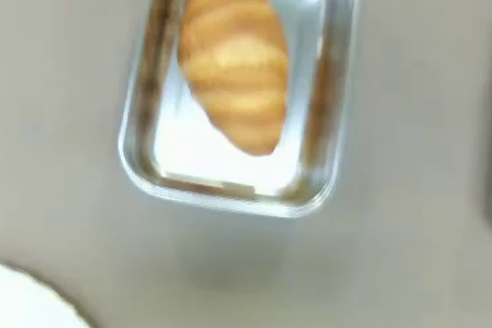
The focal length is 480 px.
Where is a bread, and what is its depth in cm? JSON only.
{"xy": [236, 46], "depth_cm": 26.7}
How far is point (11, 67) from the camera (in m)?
0.307
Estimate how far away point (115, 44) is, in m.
0.307
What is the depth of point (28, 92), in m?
0.309
